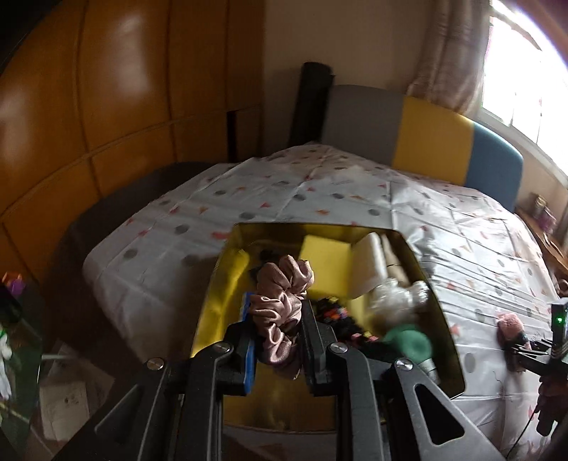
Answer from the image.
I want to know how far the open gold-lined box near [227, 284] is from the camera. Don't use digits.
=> Two hundred ninety-four millimetres.
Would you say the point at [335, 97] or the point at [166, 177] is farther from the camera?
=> The point at [335, 97].
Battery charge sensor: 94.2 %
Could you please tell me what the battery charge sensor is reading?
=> The battery charge sensor reads 94.2 %.
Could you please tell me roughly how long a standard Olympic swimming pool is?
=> 50 metres
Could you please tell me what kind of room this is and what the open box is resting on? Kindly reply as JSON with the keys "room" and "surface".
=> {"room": "bedroom", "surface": "bed with a patterned white cover"}
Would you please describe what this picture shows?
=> A dark gripper holds a crumpled pinkish piece of fabric over an open yellow-lined box of assorted items on a bed with a patterned white cover.
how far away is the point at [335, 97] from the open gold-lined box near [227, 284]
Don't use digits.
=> One thousand forty-three millimetres.
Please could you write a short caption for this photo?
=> A robot gripper holds a soft pink item above an open box on a bed.
